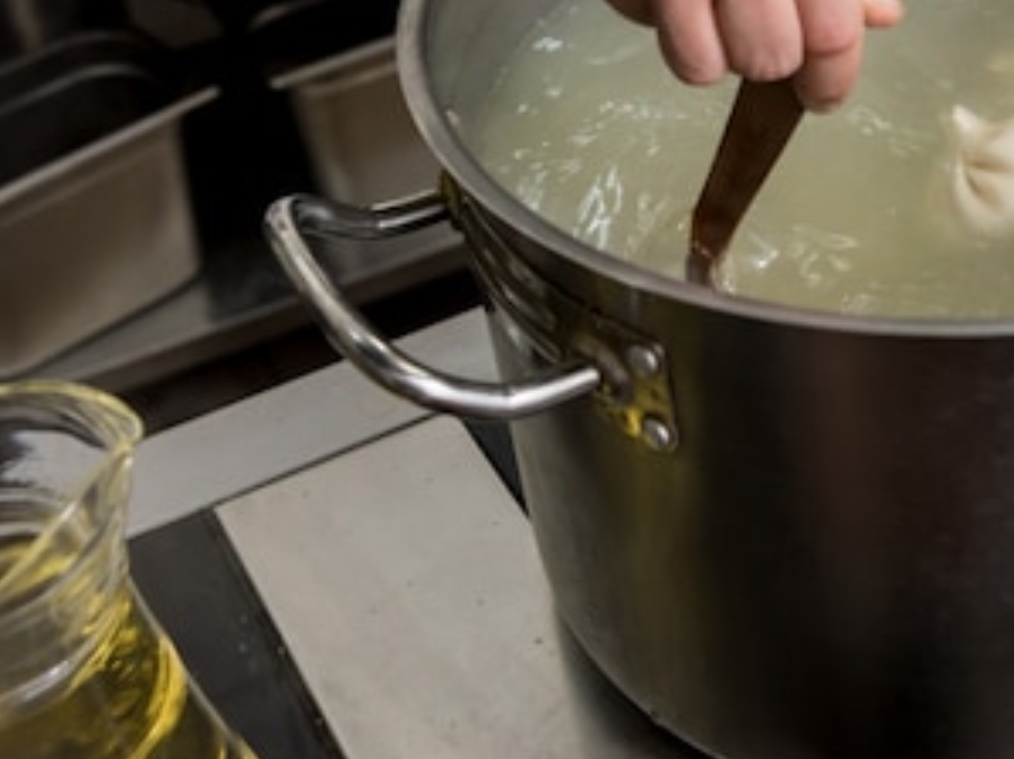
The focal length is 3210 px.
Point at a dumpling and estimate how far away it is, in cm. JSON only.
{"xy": [1012, 171], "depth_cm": 117.0}
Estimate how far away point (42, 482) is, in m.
1.006
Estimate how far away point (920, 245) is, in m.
1.161
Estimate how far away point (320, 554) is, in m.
1.136
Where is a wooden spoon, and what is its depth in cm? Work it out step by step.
Pixel: (741, 171)
Opposite edges: (690, 279), (778, 83)
Size in pixels = sqrt((778 - 690)^2 + (279 - 83)^2) = 215 px
Physical size ≈ 7.1 cm
Depth = focal length * physical size / size in pixels = 3210 * 7.1 / 215 = 106.0 cm
